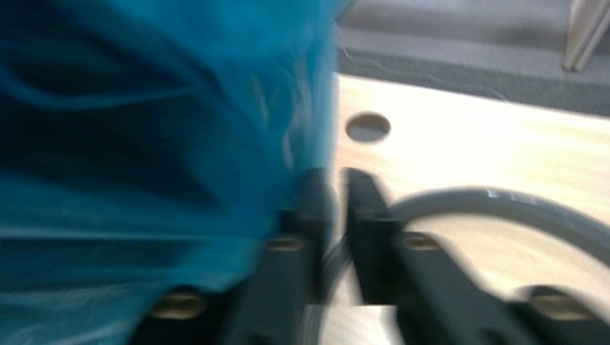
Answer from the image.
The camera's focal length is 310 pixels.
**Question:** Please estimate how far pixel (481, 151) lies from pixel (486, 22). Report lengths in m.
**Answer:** 1.68 m

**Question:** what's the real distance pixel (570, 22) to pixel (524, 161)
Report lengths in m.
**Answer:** 1.72 m

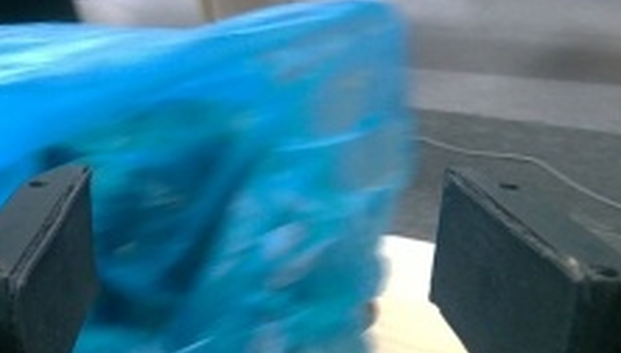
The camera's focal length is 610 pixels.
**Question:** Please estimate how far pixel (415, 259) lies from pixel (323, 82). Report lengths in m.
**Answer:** 0.40 m

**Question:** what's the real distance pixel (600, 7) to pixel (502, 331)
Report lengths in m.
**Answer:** 2.22 m

